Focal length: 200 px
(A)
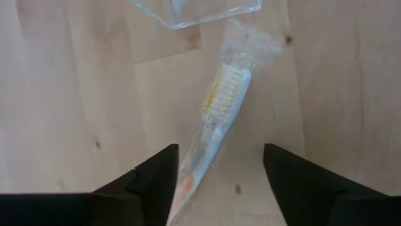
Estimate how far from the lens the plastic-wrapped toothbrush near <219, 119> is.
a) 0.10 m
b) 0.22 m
a
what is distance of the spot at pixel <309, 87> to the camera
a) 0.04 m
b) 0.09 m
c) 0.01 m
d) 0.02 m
b
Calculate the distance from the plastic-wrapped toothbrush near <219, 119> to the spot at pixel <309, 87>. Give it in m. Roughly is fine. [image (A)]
0.04 m
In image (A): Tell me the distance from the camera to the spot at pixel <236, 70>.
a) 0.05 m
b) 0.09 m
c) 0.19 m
b
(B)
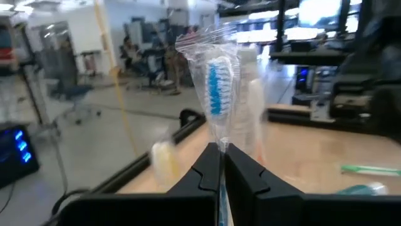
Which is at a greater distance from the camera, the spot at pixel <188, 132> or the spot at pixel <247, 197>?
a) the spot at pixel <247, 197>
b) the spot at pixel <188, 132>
b
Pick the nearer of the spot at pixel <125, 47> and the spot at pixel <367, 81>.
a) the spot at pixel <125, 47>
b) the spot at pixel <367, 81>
b
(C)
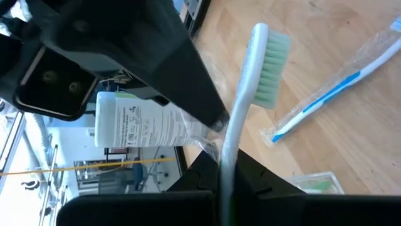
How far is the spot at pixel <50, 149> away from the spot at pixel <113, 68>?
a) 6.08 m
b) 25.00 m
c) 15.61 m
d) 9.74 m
a
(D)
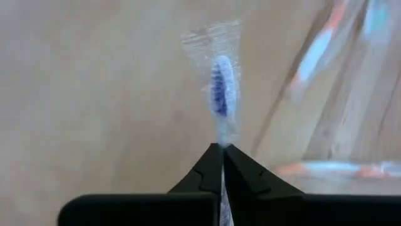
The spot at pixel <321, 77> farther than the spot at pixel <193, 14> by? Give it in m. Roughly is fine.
0.03 m
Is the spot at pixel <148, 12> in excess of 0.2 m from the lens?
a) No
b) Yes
a
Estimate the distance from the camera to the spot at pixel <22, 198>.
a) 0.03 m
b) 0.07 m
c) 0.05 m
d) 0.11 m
d
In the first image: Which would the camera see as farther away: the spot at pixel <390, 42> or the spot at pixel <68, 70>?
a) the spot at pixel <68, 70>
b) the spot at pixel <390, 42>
a
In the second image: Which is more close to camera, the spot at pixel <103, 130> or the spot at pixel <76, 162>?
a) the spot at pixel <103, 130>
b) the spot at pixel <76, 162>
b
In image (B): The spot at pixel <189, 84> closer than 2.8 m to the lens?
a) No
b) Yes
a
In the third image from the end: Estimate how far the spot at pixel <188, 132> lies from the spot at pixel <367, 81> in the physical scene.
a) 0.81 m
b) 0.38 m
b
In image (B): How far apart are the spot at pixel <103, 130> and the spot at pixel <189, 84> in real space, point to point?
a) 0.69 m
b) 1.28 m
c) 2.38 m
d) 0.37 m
c
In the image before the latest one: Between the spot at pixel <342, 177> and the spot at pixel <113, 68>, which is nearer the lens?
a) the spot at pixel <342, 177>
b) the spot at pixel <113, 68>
b
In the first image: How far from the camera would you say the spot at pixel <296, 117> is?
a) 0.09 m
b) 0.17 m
a
